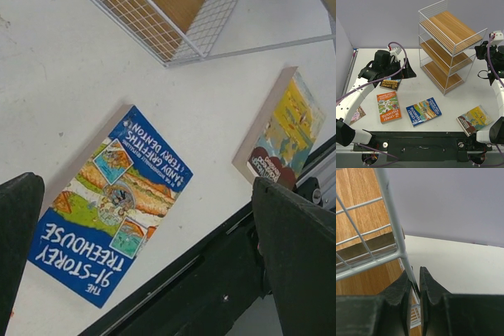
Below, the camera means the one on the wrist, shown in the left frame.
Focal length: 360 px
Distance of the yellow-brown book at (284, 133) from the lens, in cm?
Around 57.5 centimeters.
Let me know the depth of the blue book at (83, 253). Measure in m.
It's 0.384 meters away.
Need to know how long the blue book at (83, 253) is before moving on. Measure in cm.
It measures roughly 19.5 centimeters.
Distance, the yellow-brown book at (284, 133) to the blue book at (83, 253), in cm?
The distance is about 36.6 centimeters.
